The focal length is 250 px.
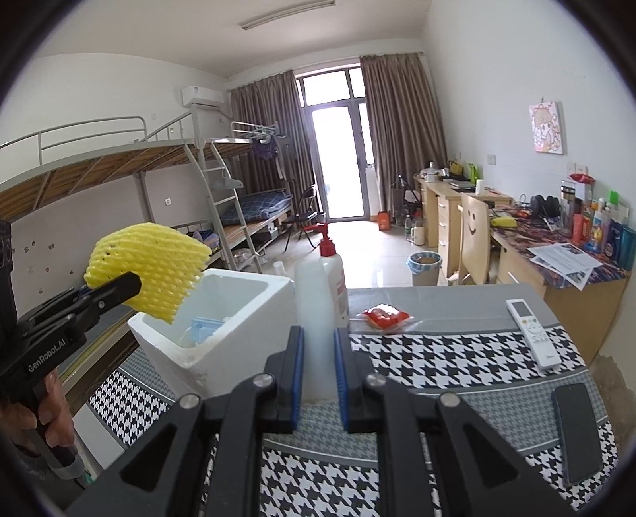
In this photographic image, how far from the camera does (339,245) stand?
306.8 centimetres

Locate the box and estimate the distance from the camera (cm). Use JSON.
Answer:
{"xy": [238, 278], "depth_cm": 33.4}

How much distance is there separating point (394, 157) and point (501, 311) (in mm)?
3479

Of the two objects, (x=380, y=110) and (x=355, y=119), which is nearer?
(x=380, y=110)

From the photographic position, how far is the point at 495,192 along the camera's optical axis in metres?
1.539

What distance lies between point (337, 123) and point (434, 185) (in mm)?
2204

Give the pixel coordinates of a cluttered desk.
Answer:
[556, 255]

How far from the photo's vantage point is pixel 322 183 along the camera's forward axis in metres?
3.866

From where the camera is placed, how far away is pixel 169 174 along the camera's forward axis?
2.492 meters

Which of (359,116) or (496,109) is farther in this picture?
(359,116)

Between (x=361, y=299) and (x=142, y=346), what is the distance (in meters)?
0.434

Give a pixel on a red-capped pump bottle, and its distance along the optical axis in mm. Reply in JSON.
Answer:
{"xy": [337, 278], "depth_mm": 396}

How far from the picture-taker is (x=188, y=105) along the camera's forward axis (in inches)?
99.55

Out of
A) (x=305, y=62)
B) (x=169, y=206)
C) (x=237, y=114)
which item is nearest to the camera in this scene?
(x=169, y=206)

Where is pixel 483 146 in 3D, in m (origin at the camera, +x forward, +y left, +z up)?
(1.698, -1.564, 1.177)

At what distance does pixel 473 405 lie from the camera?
239 millimetres

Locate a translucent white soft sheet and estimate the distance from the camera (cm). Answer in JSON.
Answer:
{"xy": [314, 302], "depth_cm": 14.1}

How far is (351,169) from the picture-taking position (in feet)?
12.203

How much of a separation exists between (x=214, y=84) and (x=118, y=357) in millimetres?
4237

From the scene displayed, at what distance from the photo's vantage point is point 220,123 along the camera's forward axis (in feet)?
10.936

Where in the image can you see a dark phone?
[576,429]

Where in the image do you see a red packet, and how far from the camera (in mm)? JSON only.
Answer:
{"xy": [386, 316], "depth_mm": 421}

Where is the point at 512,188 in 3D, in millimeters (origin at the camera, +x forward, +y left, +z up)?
(1333, -1469, 624)
